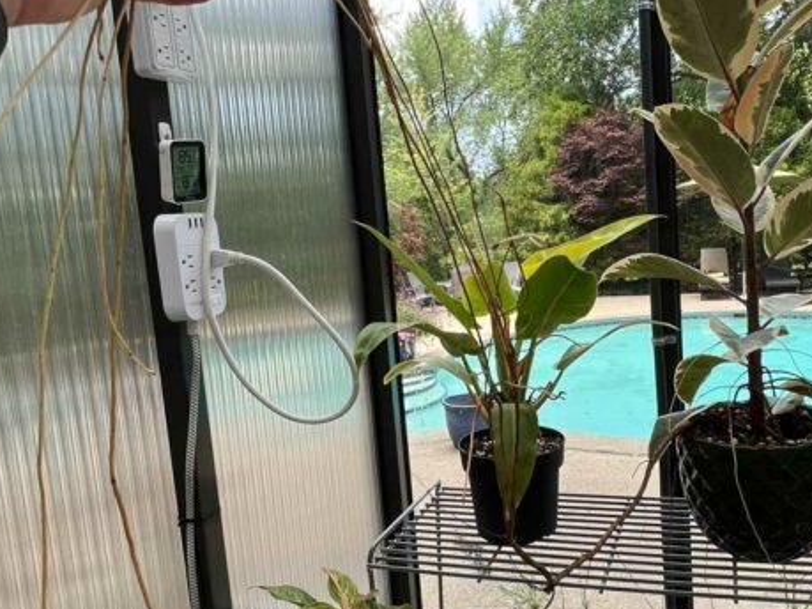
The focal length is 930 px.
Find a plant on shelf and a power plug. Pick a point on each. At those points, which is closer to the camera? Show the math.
Plant on shelf: pixel (735, 158), depth: about 78.0 cm
Power plug: pixel (186, 266), depth: about 112.1 cm
Comparison: 78.0 < 112.1
Closer: plant on shelf
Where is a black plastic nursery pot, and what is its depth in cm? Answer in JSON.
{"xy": [761, 480], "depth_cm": 81.6}
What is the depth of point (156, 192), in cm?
113.4
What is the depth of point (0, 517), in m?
0.919
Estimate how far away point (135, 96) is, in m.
1.118
